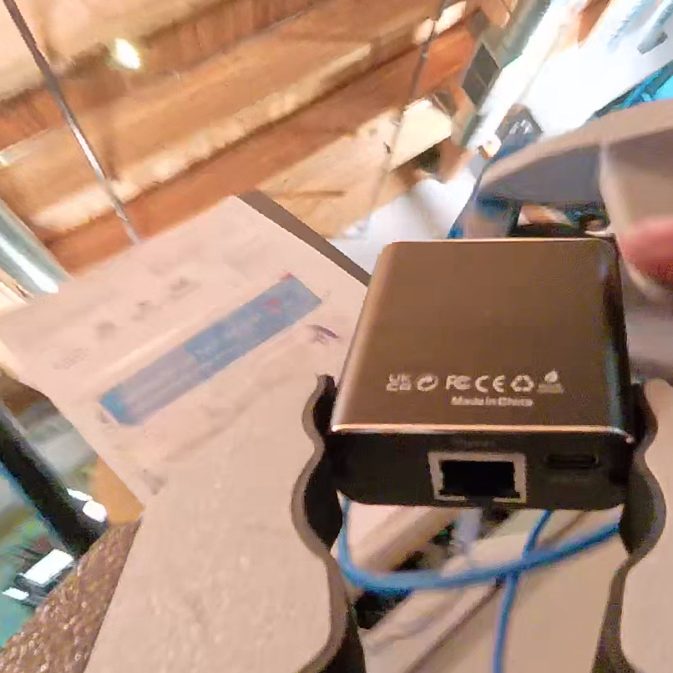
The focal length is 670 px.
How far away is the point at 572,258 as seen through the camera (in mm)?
134

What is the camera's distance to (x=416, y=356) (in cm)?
12.2

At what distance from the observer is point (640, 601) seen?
68 millimetres

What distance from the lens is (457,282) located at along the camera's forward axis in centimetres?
13.6

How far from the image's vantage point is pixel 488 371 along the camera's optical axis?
115mm

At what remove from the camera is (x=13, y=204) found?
465.0 cm

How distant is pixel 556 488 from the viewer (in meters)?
0.11

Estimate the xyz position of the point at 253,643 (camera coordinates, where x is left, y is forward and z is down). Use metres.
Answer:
(0.008, 0.072, 0.034)

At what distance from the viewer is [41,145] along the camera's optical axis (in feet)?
15.47

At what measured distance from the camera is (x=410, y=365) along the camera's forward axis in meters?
0.12
